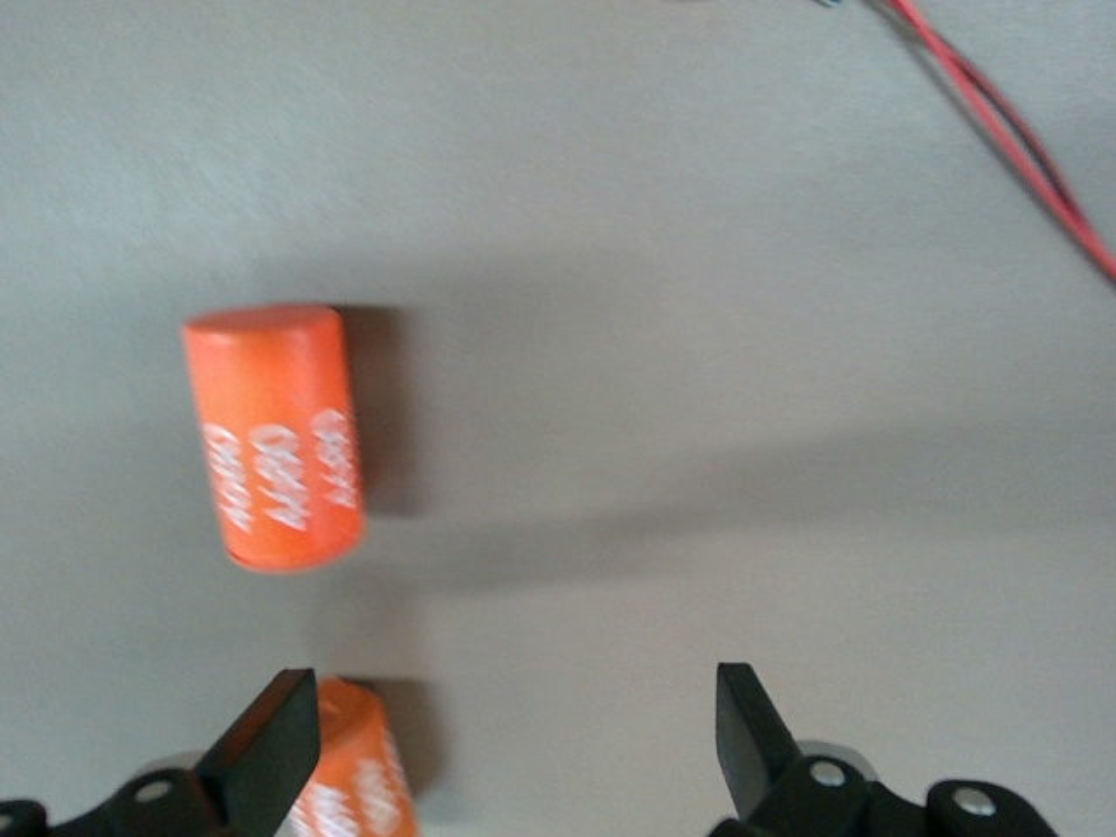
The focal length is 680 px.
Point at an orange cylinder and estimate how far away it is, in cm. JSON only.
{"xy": [269, 370], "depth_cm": 20.3}
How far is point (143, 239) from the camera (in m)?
0.231
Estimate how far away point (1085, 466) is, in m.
0.222
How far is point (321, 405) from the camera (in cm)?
21.4
